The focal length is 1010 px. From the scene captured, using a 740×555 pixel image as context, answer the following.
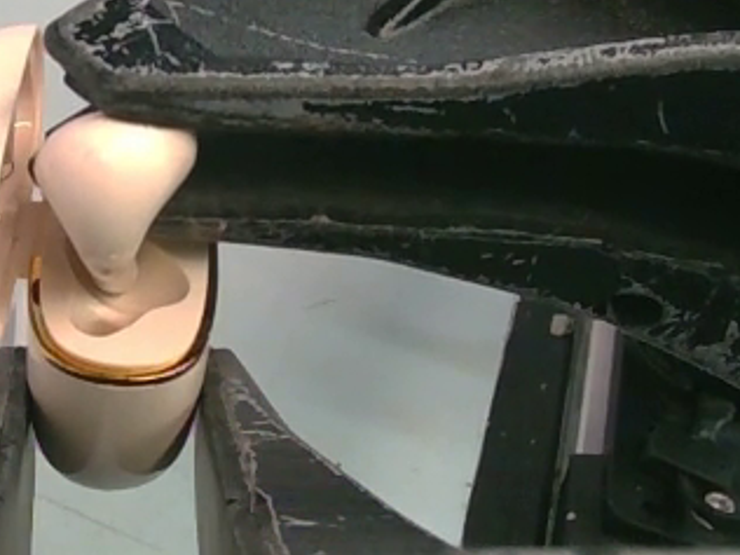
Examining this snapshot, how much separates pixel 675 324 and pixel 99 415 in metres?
0.08

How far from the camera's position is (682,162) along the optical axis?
14.0 cm

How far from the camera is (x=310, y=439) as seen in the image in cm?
39.5

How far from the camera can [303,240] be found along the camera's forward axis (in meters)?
0.13

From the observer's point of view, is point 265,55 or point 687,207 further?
point 687,207

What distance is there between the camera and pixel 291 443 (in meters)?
0.11

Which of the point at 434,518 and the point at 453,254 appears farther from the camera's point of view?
the point at 434,518

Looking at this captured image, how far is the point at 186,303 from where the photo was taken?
4.62 inches

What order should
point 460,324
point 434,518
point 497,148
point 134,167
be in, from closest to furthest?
1. point 134,167
2. point 497,148
3. point 434,518
4. point 460,324

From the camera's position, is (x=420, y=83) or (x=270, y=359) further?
(x=270, y=359)

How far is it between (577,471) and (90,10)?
1.090 ft

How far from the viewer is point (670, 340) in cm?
14.8

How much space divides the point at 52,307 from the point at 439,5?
0.06 meters

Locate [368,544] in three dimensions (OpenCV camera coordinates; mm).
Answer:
(0, 21, 82)

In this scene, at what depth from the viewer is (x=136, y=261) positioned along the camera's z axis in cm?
12.0

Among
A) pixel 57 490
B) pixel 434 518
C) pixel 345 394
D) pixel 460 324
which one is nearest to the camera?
pixel 57 490

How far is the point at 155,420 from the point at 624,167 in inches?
2.64

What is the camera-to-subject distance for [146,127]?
0.338 ft

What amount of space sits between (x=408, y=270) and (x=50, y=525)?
0.21 m

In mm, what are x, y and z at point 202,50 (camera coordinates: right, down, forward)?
(-18, -24, 105)

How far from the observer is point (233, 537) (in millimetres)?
90

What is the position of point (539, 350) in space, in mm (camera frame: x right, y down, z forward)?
(71, 31, 468)
